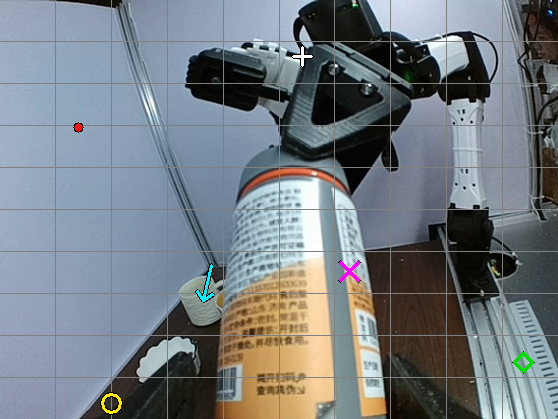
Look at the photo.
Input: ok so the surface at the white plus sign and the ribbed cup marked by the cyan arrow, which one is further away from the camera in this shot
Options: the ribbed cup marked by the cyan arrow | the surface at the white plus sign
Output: the ribbed cup marked by the cyan arrow
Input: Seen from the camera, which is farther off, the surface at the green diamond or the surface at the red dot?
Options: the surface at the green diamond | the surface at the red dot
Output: the surface at the red dot
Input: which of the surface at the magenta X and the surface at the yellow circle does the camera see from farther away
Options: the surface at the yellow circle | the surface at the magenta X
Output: the surface at the yellow circle
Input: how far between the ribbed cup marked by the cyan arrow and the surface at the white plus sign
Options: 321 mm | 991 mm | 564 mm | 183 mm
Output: 564 mm
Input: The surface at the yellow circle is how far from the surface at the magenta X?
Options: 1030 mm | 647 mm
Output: 647 mm
